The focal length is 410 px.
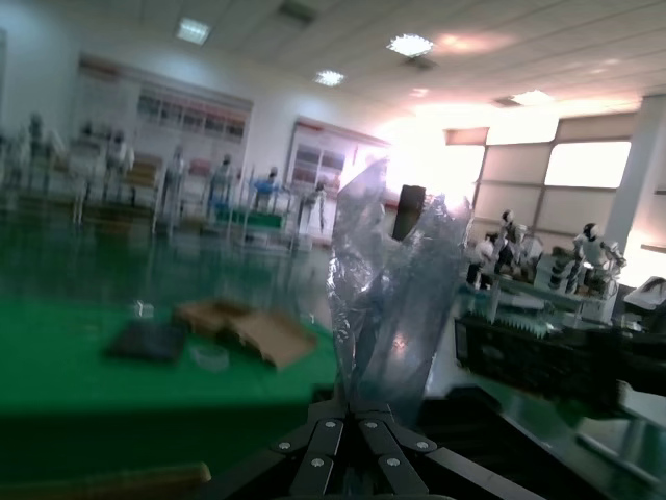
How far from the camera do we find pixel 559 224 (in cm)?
690.7

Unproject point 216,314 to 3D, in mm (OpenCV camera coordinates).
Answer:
(-380, 220, 1368)

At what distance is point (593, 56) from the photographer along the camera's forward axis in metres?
5.14

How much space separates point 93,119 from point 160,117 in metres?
1.04

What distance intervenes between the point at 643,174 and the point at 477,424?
6687 millimetres

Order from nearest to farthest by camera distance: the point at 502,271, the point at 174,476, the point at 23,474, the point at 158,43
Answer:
the point at 174,476
the point at 23,474
the point at 502,271
the point at 158,43

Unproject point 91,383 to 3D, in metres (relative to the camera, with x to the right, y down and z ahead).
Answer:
(-0.501, 0.284, 0.848)

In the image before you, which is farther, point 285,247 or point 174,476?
point 285,247

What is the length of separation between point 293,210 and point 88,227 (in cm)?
330.5

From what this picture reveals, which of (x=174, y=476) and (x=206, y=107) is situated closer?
(x=174, y=476)

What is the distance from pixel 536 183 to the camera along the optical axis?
7.34 meters

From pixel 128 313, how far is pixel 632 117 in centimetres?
778.9

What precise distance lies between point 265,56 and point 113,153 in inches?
122.41

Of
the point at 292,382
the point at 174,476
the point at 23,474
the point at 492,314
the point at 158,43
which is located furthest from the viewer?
the point at 158,43

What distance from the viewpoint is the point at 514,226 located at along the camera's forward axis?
6045mm

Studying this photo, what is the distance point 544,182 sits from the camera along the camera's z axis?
7.21 m

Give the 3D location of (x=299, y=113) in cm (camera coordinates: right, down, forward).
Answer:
(-61.2, -266.0, 803.4)

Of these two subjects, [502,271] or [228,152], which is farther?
[228,152]

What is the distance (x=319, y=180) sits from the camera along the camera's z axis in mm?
8209

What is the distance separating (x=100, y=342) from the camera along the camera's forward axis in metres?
1.03

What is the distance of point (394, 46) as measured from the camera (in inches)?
234.04

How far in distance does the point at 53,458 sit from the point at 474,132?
908.5 centimetres

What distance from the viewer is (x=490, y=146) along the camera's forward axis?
8239 mm
